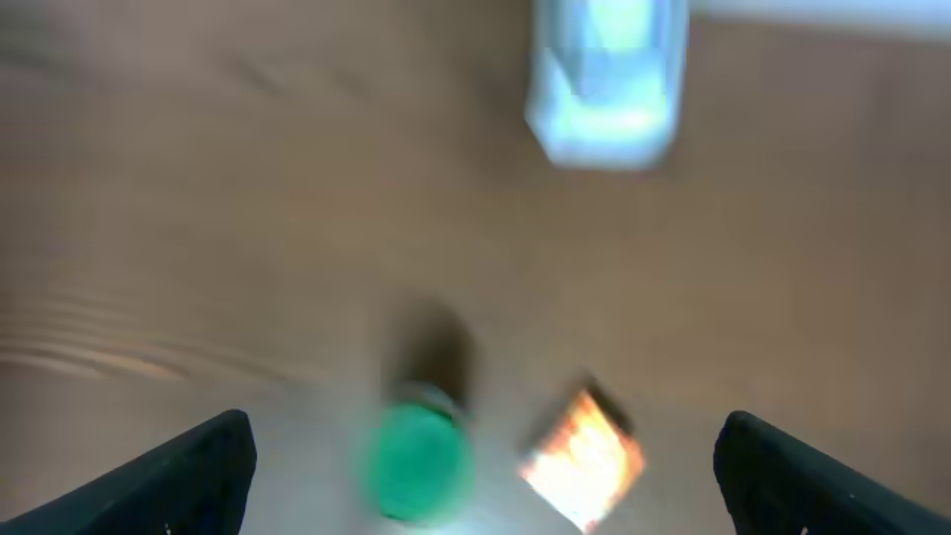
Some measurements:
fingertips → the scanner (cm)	30.1
